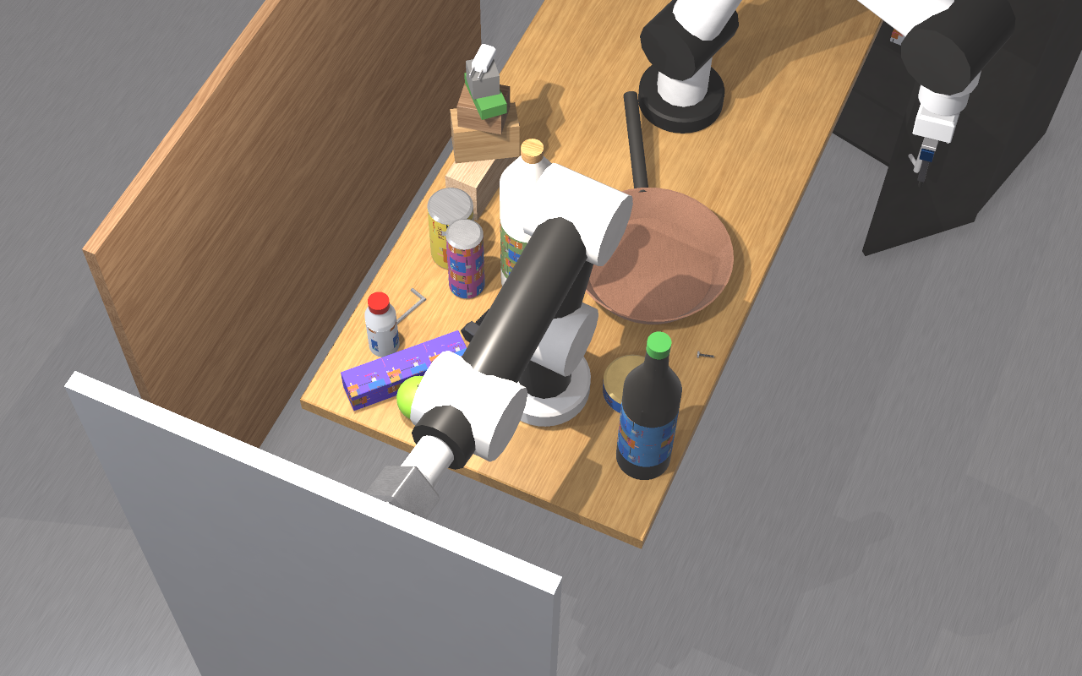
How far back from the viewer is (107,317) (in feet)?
10.442

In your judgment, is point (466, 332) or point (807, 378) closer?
point (466, 332)

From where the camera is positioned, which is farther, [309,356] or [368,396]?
[309,356]

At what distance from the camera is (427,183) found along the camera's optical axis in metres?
3.365

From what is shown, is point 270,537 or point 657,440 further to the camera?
point 657,440

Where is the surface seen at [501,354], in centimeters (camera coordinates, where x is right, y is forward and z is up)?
(-4.7, 195.6, -2.0)

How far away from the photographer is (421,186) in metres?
3.361

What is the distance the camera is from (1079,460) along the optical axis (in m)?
3.041

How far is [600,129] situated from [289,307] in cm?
70.9

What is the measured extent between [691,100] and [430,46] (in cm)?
75.6

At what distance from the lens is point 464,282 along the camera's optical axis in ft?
7.690

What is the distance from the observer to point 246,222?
2.602m

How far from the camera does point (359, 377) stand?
226.6cm

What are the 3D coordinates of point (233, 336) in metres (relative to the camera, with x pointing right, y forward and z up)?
(-0.517, 2.725, 0.002)

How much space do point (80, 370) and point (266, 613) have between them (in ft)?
4.247

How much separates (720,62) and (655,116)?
0.587ft

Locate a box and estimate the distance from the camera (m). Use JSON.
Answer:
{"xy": [396, 370], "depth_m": 2.272}

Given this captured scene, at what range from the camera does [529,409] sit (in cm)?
224.8
